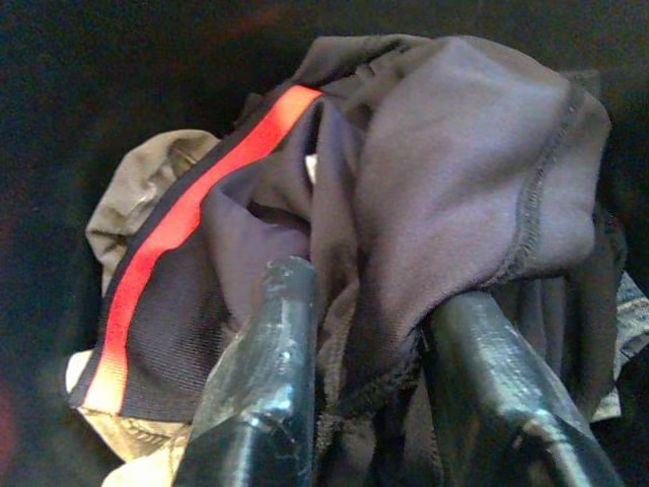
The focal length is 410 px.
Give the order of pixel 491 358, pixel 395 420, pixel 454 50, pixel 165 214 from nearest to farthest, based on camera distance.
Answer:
pixel 491 358 < pixel 395 420 < pixel 454 50 < pixel 165 214

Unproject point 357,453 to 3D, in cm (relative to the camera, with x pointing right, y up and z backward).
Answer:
(0.7, -4.8, -9.4)

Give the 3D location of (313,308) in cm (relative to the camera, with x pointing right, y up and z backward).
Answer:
(-0.2, -1.3, -7.7)

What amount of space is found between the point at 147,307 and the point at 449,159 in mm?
116

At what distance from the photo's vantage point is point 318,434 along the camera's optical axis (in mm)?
87

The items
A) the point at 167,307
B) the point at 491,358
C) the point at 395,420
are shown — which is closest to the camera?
the point at 491,358

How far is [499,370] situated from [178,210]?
5.97 inches

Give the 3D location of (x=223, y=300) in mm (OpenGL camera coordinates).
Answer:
(-34, -20, -137)

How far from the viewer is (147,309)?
0.148 metres

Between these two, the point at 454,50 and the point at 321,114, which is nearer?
the point at 454,50

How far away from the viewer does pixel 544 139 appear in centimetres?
10.2

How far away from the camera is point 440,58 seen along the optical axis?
0.364ft

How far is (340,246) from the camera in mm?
112

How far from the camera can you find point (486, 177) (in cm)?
9.4

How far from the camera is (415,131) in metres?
0.101

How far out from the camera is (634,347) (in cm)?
18.7

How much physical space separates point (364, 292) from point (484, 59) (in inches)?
2.81

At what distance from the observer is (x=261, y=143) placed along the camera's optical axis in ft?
0.580

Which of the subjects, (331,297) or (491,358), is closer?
(491,358)

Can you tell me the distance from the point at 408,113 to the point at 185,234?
100 millimetres

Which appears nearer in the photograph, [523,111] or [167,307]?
[523,111]

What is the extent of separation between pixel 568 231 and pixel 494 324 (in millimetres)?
39
